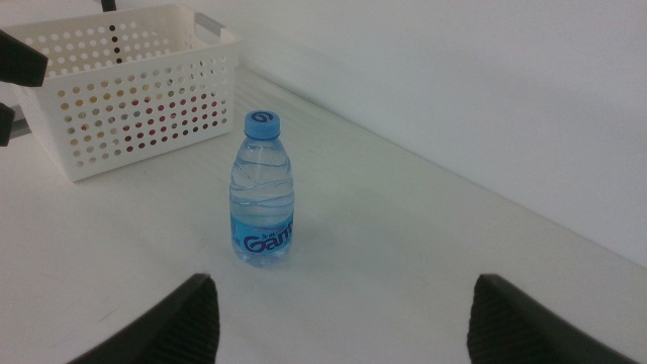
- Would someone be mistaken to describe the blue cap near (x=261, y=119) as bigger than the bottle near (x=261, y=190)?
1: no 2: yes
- 2
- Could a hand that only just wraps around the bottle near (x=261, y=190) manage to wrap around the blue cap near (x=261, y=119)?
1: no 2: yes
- 2
